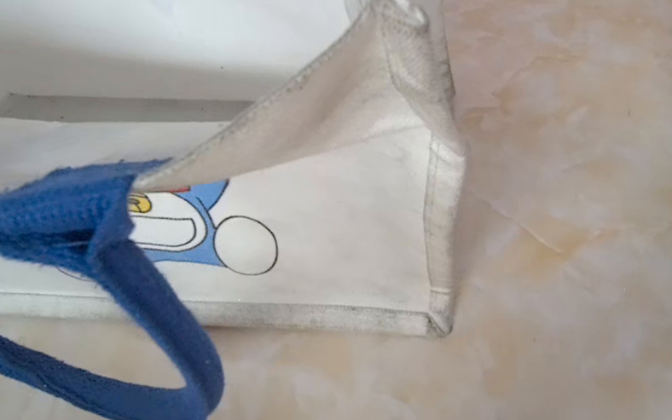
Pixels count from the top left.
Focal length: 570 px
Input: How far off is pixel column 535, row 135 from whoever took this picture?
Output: 35.3 centimetres.
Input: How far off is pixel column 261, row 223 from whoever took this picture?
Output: 29.0 centimetres.
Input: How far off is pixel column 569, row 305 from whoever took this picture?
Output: 31.2 centimetres.
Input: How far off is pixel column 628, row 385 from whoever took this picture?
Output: 29.2 centimetres.
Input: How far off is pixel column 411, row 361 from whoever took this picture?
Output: 31.4 centimetres.
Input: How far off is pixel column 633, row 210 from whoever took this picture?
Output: 32.5 centimetres.
